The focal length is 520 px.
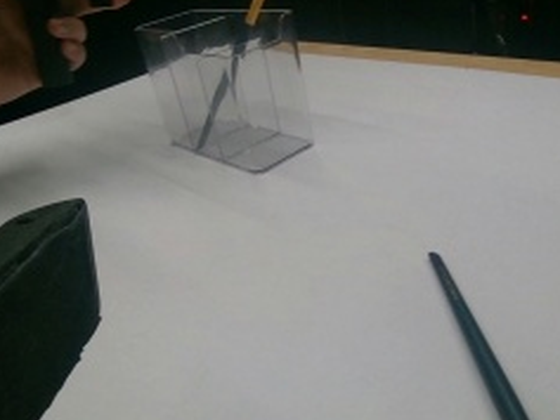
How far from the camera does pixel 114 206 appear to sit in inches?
14.41

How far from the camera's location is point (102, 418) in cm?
20.6

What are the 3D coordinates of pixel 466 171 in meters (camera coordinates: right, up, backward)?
(0.118, 0.025, -0.319)

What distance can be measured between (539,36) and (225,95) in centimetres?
176.9

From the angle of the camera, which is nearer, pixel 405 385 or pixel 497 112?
pixel 405 385

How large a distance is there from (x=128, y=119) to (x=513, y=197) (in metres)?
0.39

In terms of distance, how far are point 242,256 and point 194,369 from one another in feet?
0.26

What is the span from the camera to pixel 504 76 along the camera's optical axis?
0.45m

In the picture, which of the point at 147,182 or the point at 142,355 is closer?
the point at 142,355

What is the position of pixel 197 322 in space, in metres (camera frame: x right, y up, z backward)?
(-0.038, -0.052, -0.245)

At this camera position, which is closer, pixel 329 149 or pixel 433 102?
pixel 329 149

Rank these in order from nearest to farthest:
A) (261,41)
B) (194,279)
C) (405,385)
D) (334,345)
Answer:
(405,385)
(334,345)
(194,279)
(261,41)

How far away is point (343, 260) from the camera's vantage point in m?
0.26

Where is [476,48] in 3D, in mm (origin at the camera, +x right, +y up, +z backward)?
(668, 551, -1695)

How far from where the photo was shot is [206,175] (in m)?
0.38

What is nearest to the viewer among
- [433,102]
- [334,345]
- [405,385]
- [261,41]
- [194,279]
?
[405,385]

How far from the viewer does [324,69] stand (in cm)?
56.3

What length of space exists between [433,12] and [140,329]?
1596mm

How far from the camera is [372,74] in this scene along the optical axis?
1.703 ft

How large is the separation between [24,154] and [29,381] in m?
0.48

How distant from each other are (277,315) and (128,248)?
11.9 centimetres

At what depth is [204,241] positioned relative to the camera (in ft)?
1.00

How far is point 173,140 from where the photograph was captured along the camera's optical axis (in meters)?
0.44
